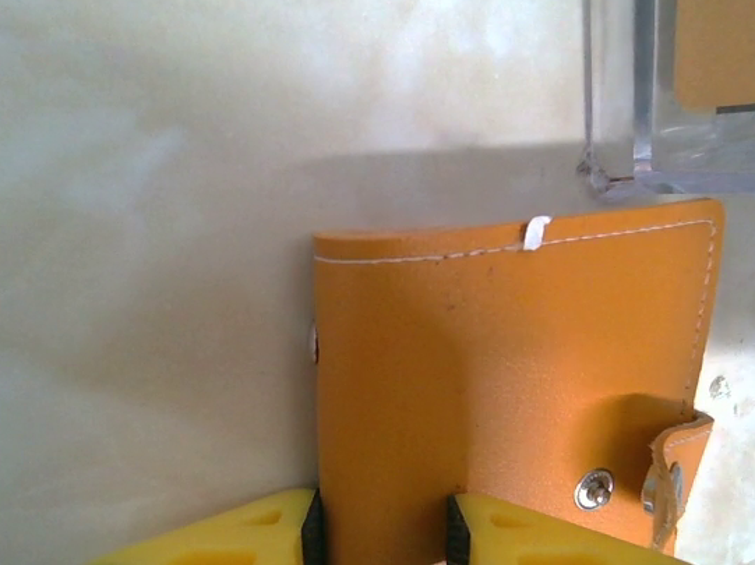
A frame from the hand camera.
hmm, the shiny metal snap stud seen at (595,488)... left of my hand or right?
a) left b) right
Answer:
b)
